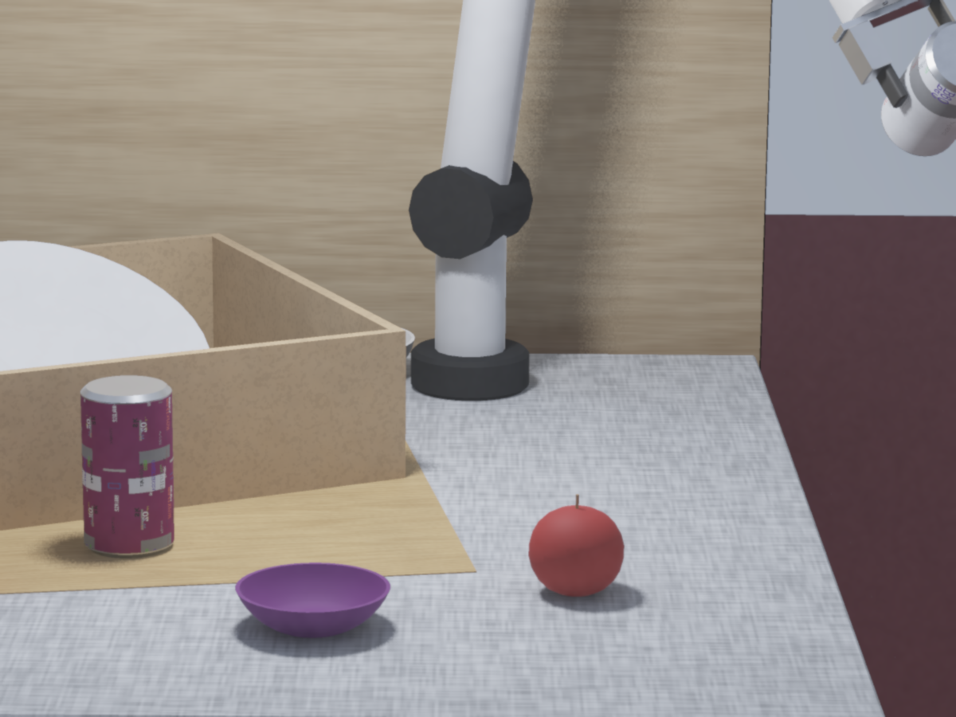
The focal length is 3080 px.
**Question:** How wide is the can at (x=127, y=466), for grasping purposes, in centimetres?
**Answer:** 7

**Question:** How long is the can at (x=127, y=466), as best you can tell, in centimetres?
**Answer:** 13

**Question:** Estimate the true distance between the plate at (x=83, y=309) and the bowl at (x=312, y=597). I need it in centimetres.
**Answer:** 50

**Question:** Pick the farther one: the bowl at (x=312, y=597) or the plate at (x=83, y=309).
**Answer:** plate

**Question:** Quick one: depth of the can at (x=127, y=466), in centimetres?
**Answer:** 221

